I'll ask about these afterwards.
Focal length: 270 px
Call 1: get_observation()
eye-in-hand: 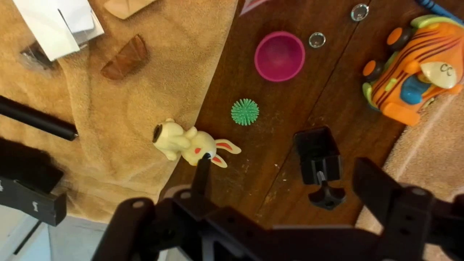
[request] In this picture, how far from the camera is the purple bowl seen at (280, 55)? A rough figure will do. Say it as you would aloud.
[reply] thirty-four centimetres
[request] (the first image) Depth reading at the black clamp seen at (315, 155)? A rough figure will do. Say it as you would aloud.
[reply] thirty-eight centimetres
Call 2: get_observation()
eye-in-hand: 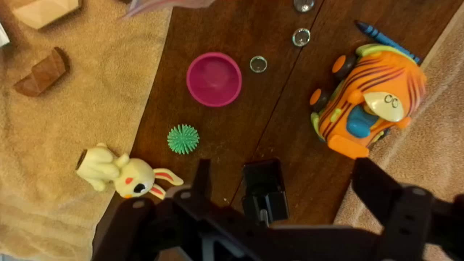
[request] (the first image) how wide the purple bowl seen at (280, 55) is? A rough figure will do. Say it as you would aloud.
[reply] six centimetres
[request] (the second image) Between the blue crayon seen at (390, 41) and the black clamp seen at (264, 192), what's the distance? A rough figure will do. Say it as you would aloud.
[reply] twenty-two centimetres
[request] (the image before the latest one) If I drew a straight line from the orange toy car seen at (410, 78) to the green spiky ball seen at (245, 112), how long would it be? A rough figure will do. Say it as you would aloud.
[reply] twenty centimetres
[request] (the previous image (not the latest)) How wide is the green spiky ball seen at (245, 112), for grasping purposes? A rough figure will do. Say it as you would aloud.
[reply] four centimetres
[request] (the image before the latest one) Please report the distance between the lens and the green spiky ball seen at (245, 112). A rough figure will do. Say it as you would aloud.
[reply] thirty-seven centimetres
